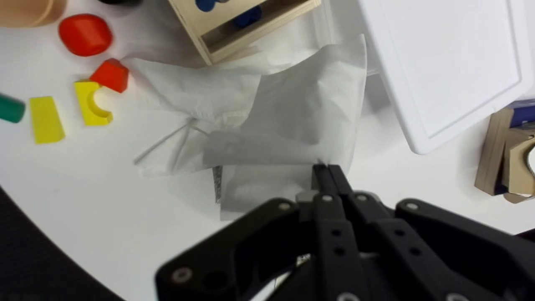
Q: in the picture, is the yellow block at (49, 133) down or up relative to the red block at (110, 75)?
A: down
Q: Should the red block at (110, 75) be moved right or left so that it lands in the horizontal middle of the photo?
A: right
